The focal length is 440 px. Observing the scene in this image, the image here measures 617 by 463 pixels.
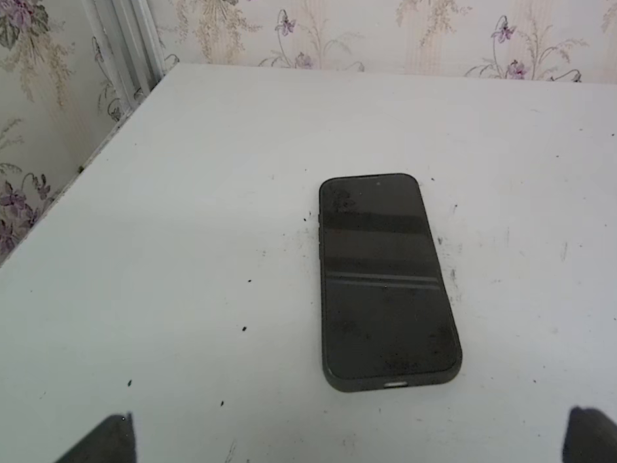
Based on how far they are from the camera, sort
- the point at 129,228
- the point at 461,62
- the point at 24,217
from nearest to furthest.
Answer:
the point at 129,228, the point at 24,217, the point at 461,62

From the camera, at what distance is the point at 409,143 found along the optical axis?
0.372 metres

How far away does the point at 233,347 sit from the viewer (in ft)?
0.854

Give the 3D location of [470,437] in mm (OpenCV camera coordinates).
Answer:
(78, 90, 213)

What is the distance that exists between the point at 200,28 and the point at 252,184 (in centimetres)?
24.3

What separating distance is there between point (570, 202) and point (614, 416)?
151 millimetres

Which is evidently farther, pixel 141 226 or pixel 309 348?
pixel 141 226

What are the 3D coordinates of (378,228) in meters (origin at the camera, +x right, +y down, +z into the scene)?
(0.049, -0.003, 0.297)

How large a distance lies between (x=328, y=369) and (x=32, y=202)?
32.4 cm

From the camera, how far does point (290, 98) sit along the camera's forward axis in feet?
1.433

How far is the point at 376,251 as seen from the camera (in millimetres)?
284

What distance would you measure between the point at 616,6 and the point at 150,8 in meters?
0.499

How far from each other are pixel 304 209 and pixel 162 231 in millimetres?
101

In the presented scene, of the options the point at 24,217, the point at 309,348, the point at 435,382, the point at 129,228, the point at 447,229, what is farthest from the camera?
the point at 24,217

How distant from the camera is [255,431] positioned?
22.8 cm

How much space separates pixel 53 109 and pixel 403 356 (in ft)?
1.263

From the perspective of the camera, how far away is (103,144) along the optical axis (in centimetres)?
49.5

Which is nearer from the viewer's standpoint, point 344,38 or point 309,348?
point 309,348

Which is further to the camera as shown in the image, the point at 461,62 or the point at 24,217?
the point at 461,62

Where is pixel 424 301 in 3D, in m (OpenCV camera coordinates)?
(0.069, 0.037, 0.257)

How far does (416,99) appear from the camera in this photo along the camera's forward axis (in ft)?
1.377

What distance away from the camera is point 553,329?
24.4 cm

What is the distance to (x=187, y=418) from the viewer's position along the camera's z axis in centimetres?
23.6
